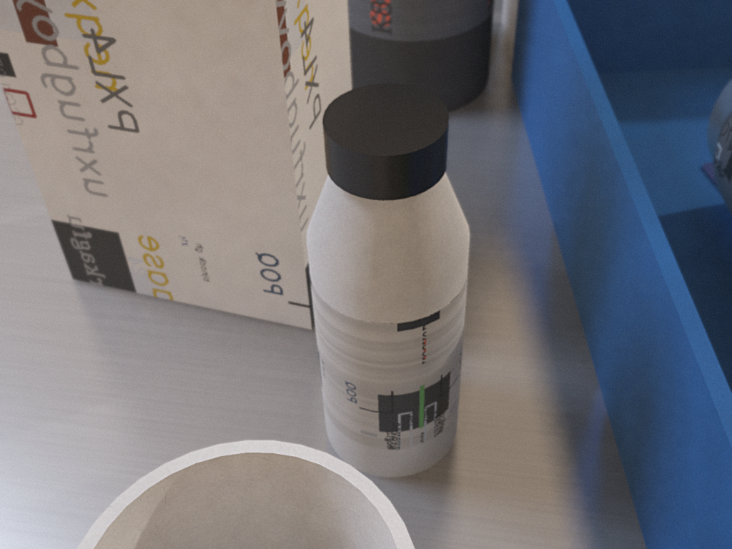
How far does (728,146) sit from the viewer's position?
0.32 metres

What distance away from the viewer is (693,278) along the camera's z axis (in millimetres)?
333

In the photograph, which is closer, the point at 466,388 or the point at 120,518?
the point at 120,518

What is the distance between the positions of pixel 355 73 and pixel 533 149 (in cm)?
9.1

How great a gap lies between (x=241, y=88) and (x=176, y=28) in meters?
0.02

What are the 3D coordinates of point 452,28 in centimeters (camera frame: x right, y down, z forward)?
(3.8, -10.8, 39.0)

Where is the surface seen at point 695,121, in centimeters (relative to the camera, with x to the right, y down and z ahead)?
(14.9, -7.0, 40.4)

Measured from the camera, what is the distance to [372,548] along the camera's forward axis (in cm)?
18.0

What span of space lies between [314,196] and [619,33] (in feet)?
0.67

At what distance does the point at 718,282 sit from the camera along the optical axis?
33.1 centimetres

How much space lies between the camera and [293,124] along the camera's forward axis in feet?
0.87

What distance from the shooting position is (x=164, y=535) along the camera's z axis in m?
0.18

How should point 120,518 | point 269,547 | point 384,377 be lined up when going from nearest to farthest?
point 120,518
point 269,547
point 384,377

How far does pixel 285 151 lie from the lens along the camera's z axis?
26.9 centimetres

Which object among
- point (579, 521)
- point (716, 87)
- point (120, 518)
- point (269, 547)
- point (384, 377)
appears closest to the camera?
point (120, 518)

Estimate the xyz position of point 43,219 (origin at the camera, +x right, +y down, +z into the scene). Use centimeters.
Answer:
(-13.5, -2.3, 37.4)

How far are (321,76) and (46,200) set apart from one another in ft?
0.37

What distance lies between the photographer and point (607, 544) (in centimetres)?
26.0

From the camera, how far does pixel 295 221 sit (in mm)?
287

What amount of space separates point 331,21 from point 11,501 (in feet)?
0.59

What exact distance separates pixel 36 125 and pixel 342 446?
14.5 cm

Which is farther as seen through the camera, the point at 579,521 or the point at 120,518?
the point at 579,521
